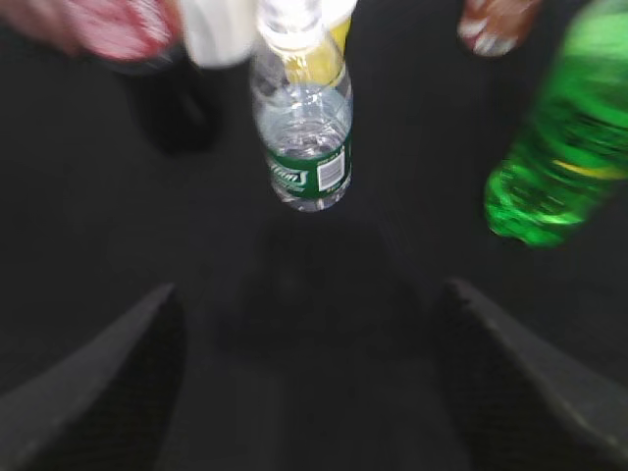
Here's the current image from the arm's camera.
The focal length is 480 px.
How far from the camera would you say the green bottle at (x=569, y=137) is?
The z-distance from the camera to the green bottle at (x=569, y=137) is 23.5 cm.
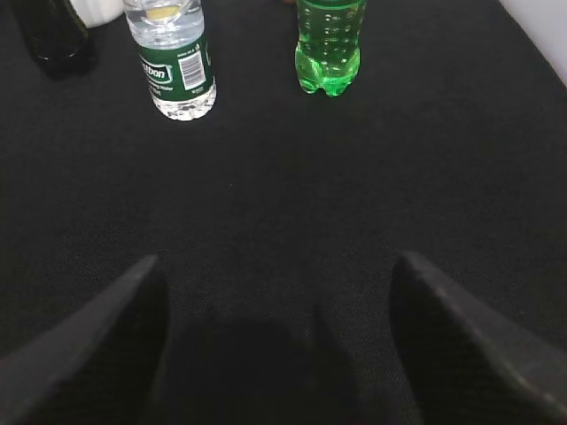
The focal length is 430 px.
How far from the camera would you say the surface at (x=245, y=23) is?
The z-distance from the camera to the surface at (x=245, y=23) is 45.8 cm.
